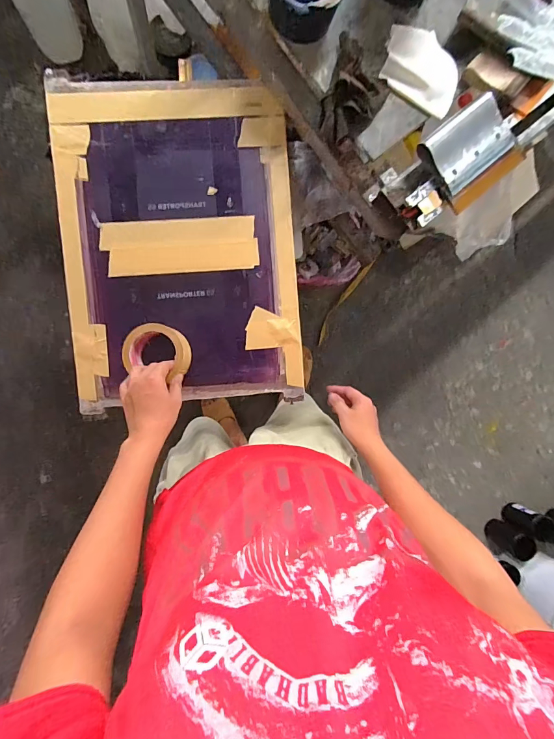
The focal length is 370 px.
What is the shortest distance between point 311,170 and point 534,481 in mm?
1560

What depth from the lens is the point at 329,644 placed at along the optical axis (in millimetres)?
226

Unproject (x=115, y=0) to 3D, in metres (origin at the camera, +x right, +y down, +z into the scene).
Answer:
(-0.413, -0.944, 0.937)

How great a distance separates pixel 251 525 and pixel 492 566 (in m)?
0.28

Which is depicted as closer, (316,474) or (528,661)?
(528,661)

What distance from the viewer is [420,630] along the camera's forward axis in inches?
9.02

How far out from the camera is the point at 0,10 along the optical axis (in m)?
1.14

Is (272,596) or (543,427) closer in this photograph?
(272,596)

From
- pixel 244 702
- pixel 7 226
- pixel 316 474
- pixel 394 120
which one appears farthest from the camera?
pixel 7 226

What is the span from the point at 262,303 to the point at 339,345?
2.638 feet

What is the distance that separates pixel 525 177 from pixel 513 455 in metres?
1.04

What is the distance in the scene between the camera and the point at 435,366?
1.46 m

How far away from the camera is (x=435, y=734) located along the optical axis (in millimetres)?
181

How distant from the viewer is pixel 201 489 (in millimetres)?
424

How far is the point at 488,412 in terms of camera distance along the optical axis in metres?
1.48

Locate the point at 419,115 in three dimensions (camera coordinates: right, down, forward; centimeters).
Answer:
(22.1, -39.4, 56.8)

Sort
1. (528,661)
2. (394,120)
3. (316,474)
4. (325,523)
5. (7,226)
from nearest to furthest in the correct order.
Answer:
(528,661), (325,523), (316,474), (394,120), (7,226)

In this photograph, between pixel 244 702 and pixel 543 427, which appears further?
pixel 543 427

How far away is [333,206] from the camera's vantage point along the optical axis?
0.66 m

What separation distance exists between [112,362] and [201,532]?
0.41m

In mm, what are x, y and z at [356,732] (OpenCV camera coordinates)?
(40, 183, 185)

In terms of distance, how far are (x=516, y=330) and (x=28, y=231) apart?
186.8 cm

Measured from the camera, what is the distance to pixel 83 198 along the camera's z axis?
2.012 feet
